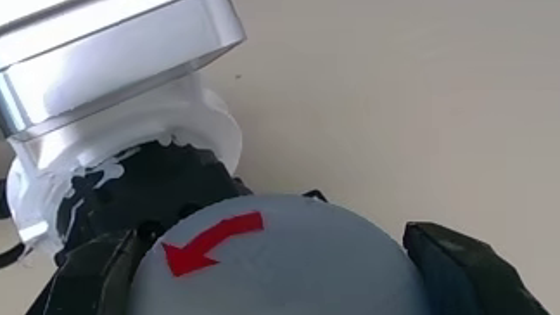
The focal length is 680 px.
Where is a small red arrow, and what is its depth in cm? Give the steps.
Position in the image: (189, 258)
Edges: (168, 263), (261, 225)
Apparent span = √((261 - 168)² + (263 - 225)²) = 100 px
Real span ≈ 1.8 cm
Distance = focal length · real span / apparent span = 680 · 1.8 / 100 = 12.2 cm
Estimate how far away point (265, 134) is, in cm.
47.3
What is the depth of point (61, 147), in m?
0.173
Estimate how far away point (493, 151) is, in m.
0.444
